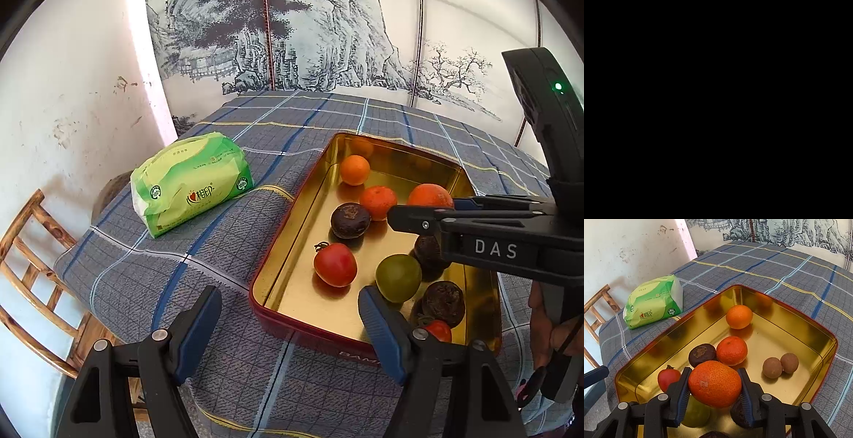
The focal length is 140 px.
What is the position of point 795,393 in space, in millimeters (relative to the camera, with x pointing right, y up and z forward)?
(95, -78, 136)

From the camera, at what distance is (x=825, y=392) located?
12.1cm

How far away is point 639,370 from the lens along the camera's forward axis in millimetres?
167

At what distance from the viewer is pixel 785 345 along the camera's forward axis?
0.591 ft

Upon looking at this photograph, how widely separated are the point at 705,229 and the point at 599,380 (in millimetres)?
937

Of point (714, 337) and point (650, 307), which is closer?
point (714, 337)

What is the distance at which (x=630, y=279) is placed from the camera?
755 mm

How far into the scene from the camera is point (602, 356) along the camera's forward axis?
8.96 inches

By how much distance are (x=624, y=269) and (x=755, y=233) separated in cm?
82.1

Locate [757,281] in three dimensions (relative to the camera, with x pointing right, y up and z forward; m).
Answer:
(0.089, 0.107, 0.294)

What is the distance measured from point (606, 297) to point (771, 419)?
850mm

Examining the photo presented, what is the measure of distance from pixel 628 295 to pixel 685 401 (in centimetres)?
96.9

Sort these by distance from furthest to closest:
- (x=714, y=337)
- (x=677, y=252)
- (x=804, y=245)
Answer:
(x=677, y=252)
(x=804, y=245)
(x=714, y=337)

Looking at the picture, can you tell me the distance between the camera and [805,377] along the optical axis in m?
0.14

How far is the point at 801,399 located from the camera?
127 mm

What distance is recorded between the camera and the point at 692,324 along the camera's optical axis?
200 millimetres

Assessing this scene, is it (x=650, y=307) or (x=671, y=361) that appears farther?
(x=650, y=307)

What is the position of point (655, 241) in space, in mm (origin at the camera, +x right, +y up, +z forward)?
(-435, 617, 750)

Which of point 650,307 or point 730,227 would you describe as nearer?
point 650,307

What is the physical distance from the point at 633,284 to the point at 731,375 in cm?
97.3

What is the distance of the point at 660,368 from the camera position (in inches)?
7.57

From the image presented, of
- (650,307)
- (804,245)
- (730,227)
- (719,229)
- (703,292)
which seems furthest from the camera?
(719,229)

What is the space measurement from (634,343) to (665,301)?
95mm
